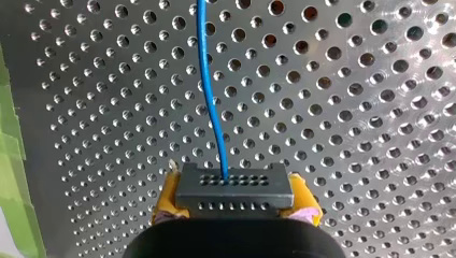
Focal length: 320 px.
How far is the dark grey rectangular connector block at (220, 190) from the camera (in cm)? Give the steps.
Real span ≈ 4.0 cm
Endpoints: (176, 190), (291, 190)
Apparent span = 291 - 176 = 115 px
Distance from the camera = focal length · real span / apparent span = 320 · 4.0 / 115 = 11.1 cm
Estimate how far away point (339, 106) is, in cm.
21.9
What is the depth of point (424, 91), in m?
0.203
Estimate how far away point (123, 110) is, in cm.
26.0
